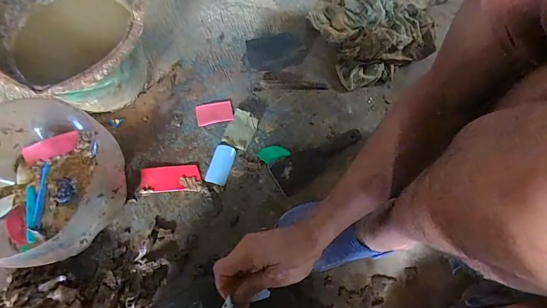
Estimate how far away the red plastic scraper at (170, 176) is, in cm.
57.2
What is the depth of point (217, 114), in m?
0.617
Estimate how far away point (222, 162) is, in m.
0.581
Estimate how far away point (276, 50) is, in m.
0.632
